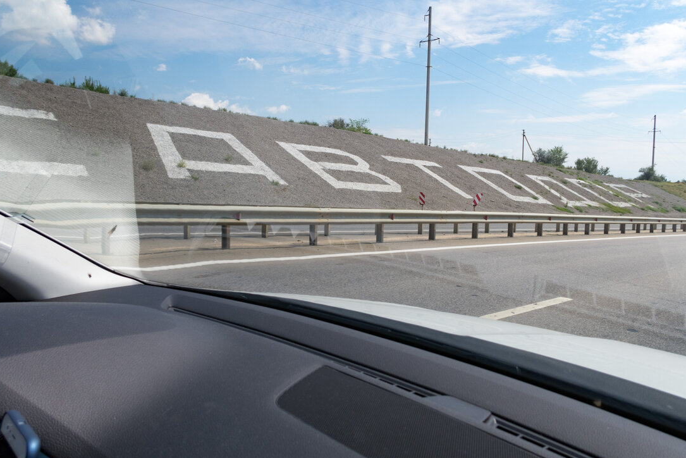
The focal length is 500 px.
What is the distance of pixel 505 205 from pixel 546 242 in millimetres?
23346

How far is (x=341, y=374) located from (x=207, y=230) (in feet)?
28.2

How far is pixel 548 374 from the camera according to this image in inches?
70.1

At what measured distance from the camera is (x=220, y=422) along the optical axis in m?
1.57

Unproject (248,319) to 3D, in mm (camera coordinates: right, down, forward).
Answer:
(-482, 464, 2575)

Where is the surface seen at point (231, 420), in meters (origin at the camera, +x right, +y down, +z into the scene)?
(-0.35, 0.60, 1.57)

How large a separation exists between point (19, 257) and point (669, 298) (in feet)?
24.0

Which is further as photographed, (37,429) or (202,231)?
(202,231)

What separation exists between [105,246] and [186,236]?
5447 mm

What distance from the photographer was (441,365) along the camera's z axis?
1.93 m

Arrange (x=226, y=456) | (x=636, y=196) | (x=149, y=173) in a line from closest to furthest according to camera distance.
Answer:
(x=226, y=456) < (x=149, y=173) < (x=636, y=196)

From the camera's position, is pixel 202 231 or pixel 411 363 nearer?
pixel 411 363

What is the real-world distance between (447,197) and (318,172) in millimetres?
9253

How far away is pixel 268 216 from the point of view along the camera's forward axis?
10573 mm

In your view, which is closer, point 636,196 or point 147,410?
point 147,410

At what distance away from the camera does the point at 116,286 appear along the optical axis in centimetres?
322

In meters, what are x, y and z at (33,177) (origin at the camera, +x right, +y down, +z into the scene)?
(-4.21, -0.70, 6.79)

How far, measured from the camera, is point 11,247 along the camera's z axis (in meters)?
2.50

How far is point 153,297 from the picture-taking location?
3.03 meters

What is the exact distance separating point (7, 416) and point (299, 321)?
1.26 meters

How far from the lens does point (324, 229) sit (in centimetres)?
1468

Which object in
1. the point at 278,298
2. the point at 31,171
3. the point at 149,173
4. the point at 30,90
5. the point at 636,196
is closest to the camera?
the point at 278,298

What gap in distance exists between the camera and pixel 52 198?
17.6 ft
